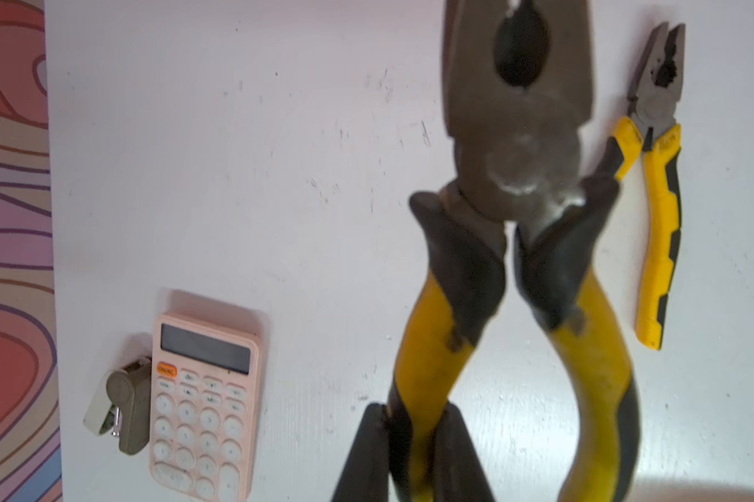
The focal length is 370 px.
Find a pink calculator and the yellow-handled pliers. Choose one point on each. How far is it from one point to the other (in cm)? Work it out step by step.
Pink calculator: pixel (206, 357), depth ≈ 27.9 cm
Yellow-handled pliers: pixel (647, 130), depth ≈ 21.7 cm
Difference across the image ≈ 32.4 cm
Depth difference = 27.9 − 21.7 = 6.2 cm
Total distance = √(difference across the image² + depth difference²) = √(32.4² + 6.2²) = 33.0 cm
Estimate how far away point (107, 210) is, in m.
0.300
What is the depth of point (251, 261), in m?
0.281
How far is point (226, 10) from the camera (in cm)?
26.7
